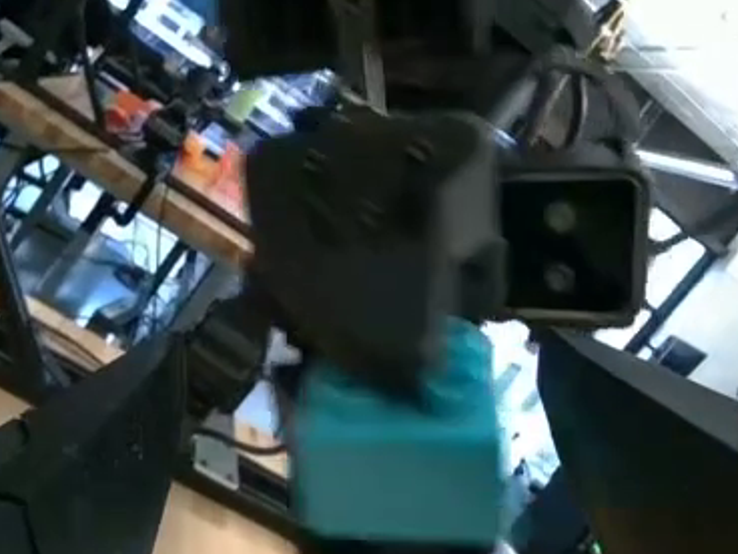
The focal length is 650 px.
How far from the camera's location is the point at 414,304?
0.115m

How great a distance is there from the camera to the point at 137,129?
1.753m

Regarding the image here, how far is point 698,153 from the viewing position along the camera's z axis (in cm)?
478.4

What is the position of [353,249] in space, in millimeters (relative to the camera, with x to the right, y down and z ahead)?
(-3, -5, 132)

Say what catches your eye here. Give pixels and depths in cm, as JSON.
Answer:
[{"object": "blue brick", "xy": [402, 440], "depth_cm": 9.5}]

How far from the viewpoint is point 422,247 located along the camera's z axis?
129 mm

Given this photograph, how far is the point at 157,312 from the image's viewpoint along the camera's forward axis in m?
2.525

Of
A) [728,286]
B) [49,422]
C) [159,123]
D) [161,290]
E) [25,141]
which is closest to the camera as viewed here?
[49,422]

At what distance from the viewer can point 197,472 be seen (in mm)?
629

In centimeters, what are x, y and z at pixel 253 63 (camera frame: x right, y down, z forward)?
(-2.7, -5.0, 15.1)

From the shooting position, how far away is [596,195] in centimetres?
18.7

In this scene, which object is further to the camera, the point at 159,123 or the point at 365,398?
the point at 159,123

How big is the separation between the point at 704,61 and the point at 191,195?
13.344ft

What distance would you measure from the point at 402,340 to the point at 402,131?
2.20 inches

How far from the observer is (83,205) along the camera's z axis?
2.822m

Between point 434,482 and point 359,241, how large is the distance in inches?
2.13

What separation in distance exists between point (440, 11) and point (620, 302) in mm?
96

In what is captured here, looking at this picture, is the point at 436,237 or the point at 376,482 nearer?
the point at 376,482
